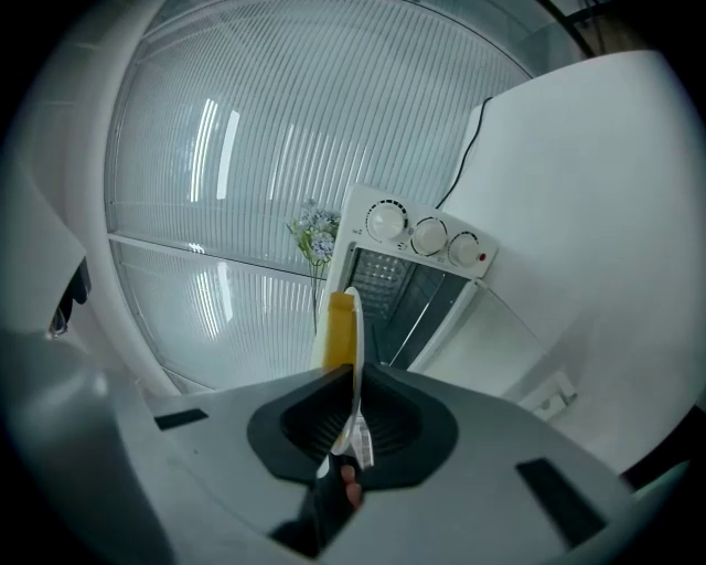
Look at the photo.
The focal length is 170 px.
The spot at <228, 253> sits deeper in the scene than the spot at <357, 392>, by 15.5 inches.
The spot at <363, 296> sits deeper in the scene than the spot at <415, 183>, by 5.0 inches.
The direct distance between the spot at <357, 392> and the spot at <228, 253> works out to 24.2 inches.
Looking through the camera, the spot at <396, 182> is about 16.9 inches away.
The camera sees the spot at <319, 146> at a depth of 14.7 inches.
